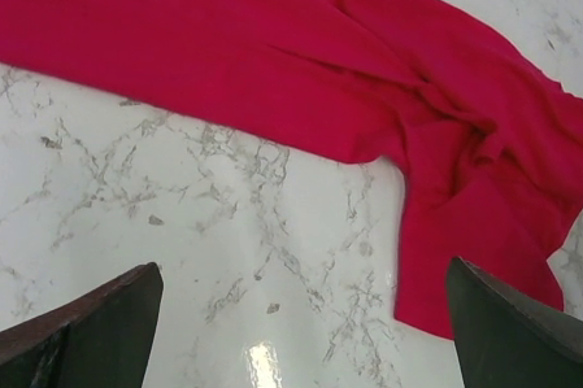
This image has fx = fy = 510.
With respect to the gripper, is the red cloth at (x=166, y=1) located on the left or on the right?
left

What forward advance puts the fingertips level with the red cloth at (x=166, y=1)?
12.0 inches

